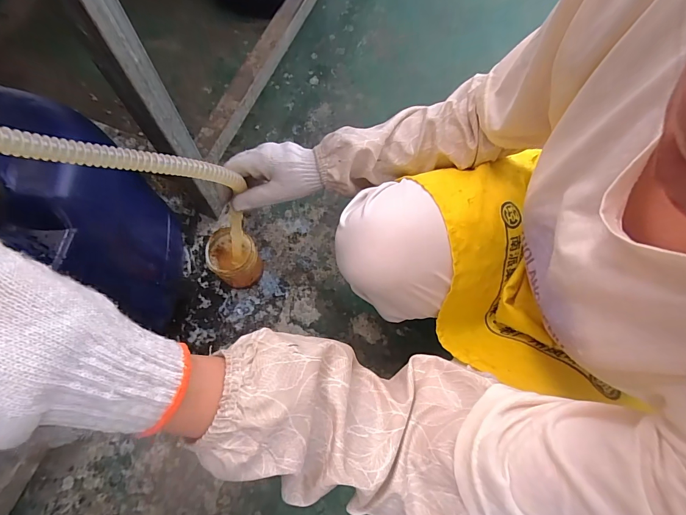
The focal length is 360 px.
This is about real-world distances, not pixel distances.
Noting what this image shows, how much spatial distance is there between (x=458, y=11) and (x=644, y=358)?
113.5 cm

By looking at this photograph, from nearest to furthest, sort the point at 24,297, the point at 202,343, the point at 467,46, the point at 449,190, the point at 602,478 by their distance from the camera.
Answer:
the point at 24,297 → the point at 602,478 → the point at 449,190 → the point at 202,343 → the point at 467,46

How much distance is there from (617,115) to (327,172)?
0.915 feet

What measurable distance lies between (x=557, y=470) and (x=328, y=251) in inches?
22.14

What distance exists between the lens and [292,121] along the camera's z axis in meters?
0.843

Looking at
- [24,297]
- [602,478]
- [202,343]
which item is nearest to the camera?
[24,297]

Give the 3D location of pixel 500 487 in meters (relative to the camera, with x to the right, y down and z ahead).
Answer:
(0.089, 0.131, 0.204)

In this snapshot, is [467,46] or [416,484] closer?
[416,484]

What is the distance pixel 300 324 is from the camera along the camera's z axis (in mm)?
669

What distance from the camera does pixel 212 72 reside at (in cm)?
89.2

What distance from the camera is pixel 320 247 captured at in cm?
72.6

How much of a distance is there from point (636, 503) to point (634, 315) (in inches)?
3.84

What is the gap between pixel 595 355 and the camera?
0.250 metres

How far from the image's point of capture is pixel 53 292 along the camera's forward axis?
0.141 meters

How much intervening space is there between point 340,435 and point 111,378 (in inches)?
5.22

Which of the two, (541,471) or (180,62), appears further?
(180,62)

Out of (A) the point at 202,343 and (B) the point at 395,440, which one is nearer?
(B) the point at 395,440

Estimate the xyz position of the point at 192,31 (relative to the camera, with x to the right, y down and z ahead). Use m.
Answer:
(-0.394, -0.589, 0.947)

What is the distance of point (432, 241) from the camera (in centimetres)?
36.6

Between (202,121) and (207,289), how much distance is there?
1.343 ft

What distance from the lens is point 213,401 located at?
0.610 ft

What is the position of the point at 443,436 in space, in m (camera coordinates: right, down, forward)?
(0.067, 0.120, 0.239)

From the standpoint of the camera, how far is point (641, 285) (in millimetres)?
204
